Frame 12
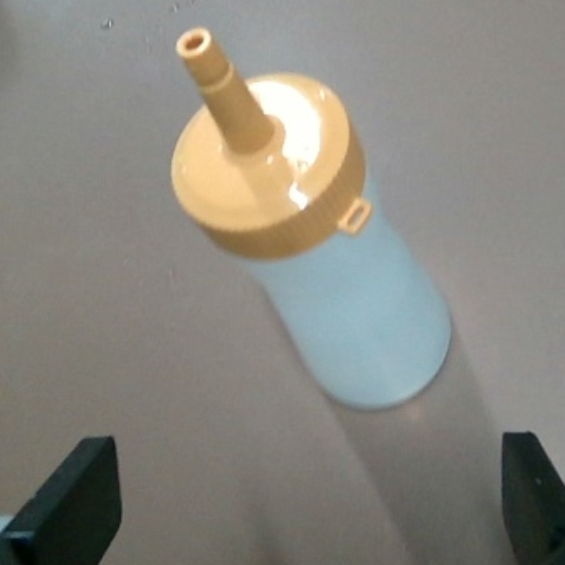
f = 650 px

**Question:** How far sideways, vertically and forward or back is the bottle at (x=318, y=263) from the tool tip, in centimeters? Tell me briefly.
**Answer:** 0.0cm right, 4.0cm up and 2.9cm forward in the gripper frame.

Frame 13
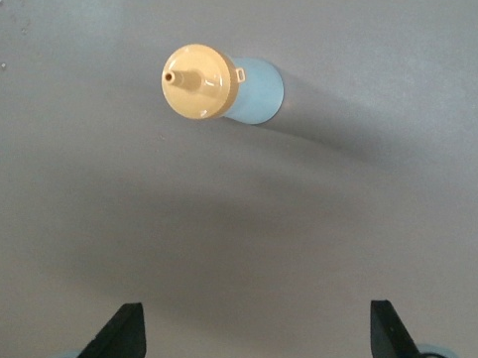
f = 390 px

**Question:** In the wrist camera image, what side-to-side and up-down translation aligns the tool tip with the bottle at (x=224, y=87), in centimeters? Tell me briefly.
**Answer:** It needs 3.0cm left and 10.3cm up.

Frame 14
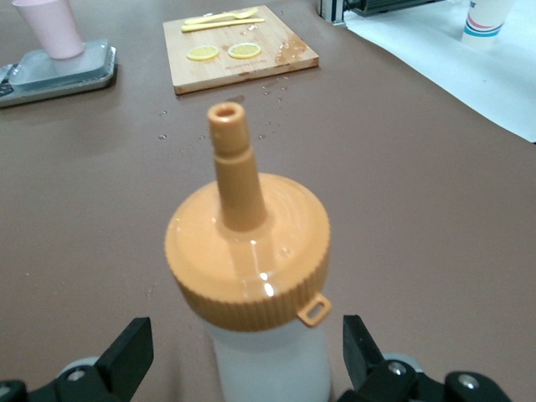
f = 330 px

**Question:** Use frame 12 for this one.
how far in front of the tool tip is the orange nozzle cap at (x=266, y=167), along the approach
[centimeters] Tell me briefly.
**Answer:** 1.6cm ahead.

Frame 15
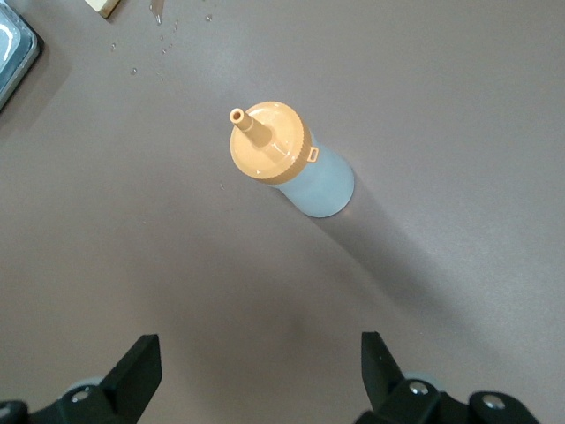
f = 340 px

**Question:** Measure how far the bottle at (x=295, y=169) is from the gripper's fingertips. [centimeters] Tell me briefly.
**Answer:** Estimated at 11.0cm.

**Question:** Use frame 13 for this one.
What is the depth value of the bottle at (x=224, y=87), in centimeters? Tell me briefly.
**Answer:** 27.0cm, roughly.

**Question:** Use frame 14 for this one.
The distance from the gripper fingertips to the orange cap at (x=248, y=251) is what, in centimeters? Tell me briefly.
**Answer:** 8.4cm away.

